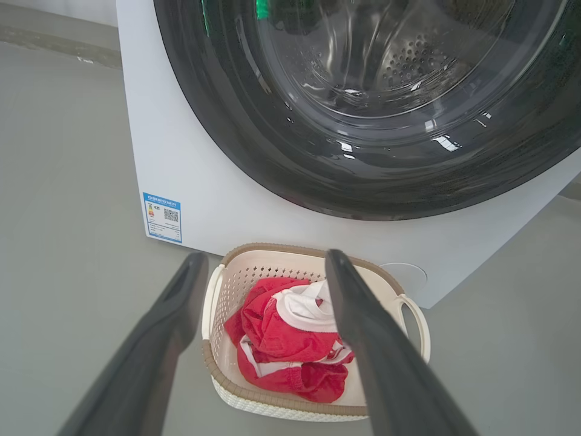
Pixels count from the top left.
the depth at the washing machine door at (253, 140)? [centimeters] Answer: 35.7 centimeters.
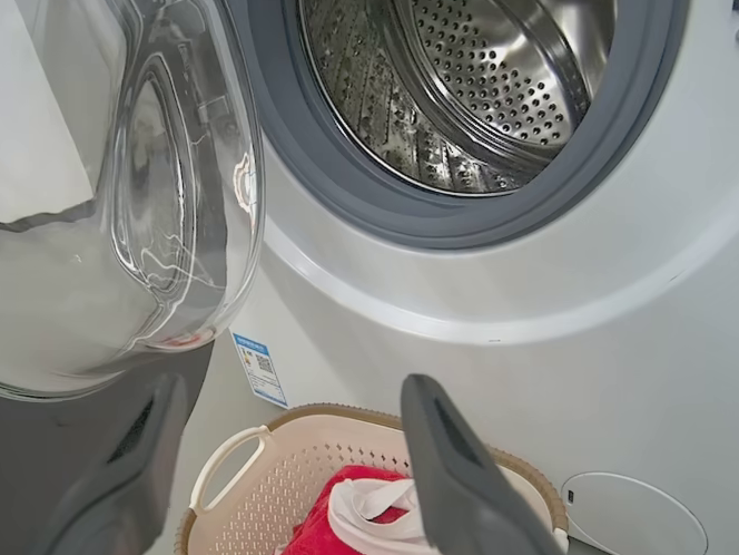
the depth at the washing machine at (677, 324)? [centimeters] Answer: 36.2 centimeters.
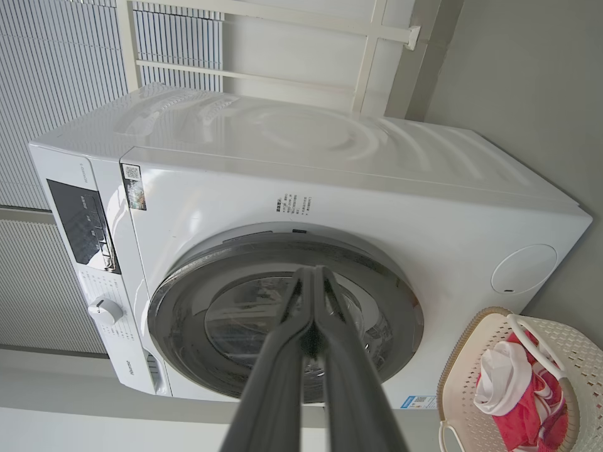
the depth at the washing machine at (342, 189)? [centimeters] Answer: 42.3 centimeters.
